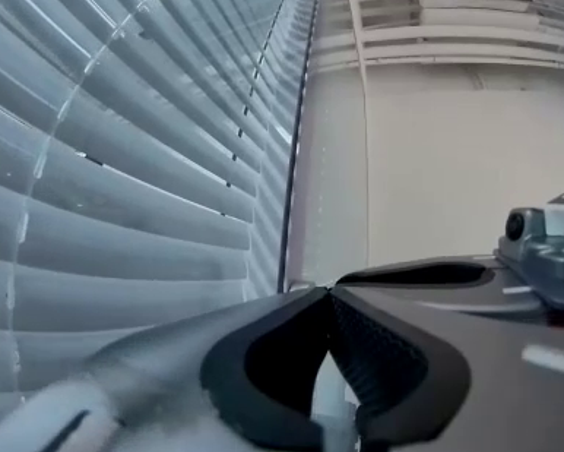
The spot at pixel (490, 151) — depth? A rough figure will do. 118 centimetres.
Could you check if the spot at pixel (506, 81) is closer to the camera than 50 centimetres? Nope.
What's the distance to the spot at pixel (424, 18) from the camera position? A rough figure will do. 94 centimetres.
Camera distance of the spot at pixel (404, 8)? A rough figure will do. 105 centimetres.
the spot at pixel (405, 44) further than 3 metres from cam Nope.
